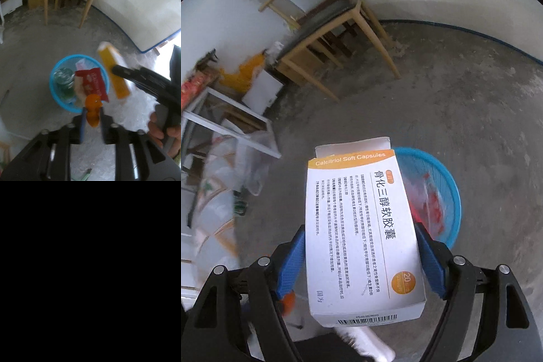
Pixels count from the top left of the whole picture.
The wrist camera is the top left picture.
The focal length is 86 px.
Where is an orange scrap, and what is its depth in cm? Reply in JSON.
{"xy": [92, 111], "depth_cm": 11.9}
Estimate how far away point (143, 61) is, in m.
0.896
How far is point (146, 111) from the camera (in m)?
0.742
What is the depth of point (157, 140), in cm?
9.1
